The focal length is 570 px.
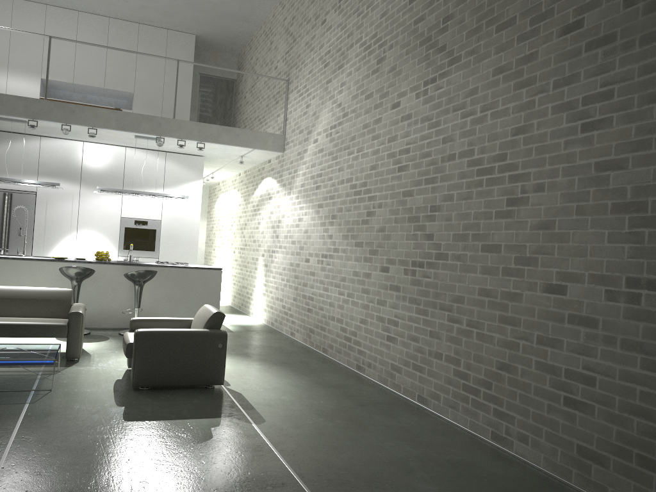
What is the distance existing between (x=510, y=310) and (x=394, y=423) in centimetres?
133

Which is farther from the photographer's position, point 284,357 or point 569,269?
point 284,357

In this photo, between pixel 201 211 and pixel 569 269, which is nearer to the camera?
pixel 569 269

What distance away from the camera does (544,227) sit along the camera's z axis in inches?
154

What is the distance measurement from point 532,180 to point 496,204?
1.36 ft

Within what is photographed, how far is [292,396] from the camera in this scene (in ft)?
17.1

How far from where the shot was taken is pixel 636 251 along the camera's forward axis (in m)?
3.22

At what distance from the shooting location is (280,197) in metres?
9.74

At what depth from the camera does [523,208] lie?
4111mm

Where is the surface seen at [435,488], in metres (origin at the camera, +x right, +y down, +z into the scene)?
(0.63, 1.43, 3.35)

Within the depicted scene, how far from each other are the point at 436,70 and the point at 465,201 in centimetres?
140

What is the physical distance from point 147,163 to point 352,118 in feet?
15.9

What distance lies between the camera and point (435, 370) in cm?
501

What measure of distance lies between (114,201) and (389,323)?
20.9ft

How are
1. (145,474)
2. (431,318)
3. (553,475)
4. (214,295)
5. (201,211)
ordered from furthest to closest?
1. (201,211)
2. (214,295)
3. (431,318)
4. (553,475)
5. (145,474)

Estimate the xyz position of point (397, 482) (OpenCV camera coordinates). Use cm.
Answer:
(42, 142, 340)

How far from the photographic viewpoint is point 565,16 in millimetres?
3854

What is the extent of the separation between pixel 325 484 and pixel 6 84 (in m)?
11.3

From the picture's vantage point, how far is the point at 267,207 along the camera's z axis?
1049 cm

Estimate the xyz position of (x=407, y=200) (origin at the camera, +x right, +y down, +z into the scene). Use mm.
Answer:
(792, -459, 5689)

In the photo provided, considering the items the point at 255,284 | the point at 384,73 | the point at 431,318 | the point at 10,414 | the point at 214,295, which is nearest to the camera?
the point at 10,414

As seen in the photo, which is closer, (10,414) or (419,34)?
(10,414)

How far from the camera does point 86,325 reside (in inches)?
324
